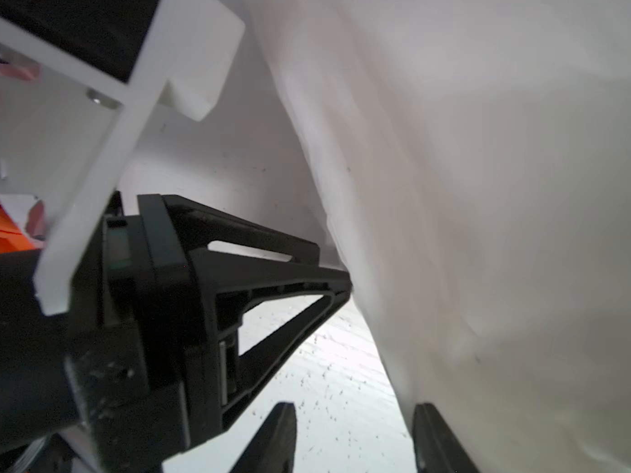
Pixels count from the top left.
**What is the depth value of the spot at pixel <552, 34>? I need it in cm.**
12.5 cm.

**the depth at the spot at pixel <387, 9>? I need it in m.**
0.160 m.

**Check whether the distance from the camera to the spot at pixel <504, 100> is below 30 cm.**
Yes.

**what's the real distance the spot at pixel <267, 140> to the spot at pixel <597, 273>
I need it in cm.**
19.4 cm.

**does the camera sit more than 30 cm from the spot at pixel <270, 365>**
No.

